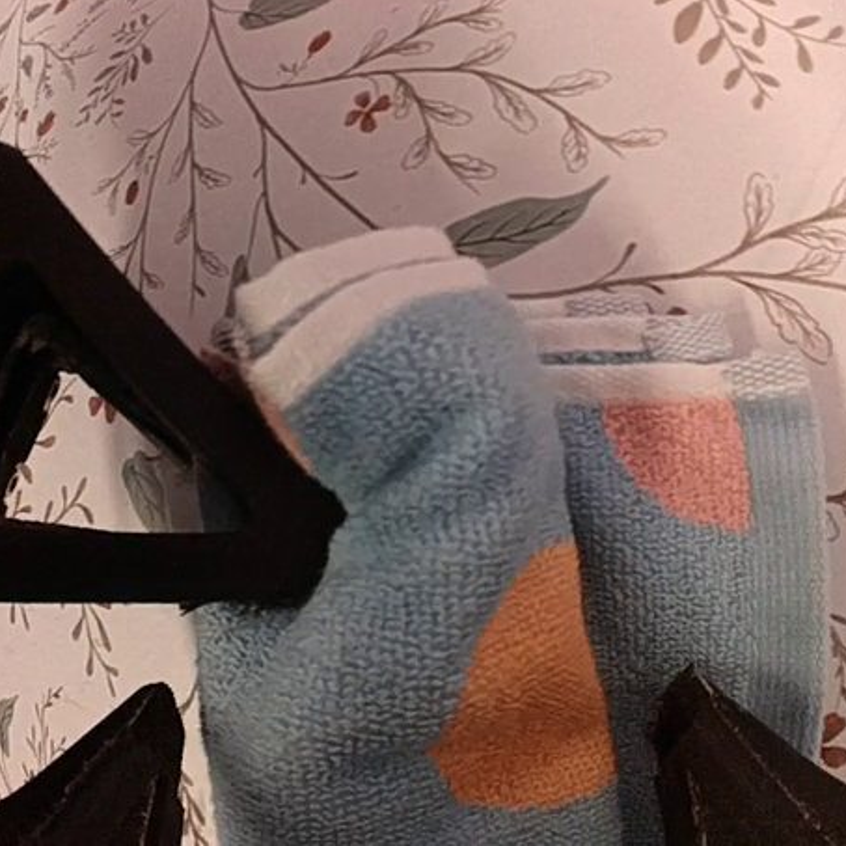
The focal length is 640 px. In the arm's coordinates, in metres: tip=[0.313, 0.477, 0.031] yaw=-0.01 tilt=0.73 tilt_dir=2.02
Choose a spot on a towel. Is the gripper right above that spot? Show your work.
Towel: at (423, 705)
Spot straight below the gripper: (421, 718)
Offset right in the picture ≈ 0.007 m
Offset up in the picture ≈ 0.007 m
Picture right, in the arm's axes = (cos(yaw), sin(yaw)) = (cos(-0.01), sin(-0.01)) = (1.000, -0.010)
Picture up, in the arm's axes = (-sin(yaw), cos(yaw)) = (0.010, 1.000)
Move = offset right * picture right + offset up * picture up = 0.007 * (1.000, -0.010) + 0.007 * (0.010, 1.000) = (0.007, 0.007) m
New position = tip + move = (0.313, 0.477) + (0.007, 0.007) = (0.320, 0.484) m
Distance to move = sqrt(0.007^2 + 0.007^2) = 0.010 m
Lined up (within 0.02 m)? 0.010 < 0.02, so yes
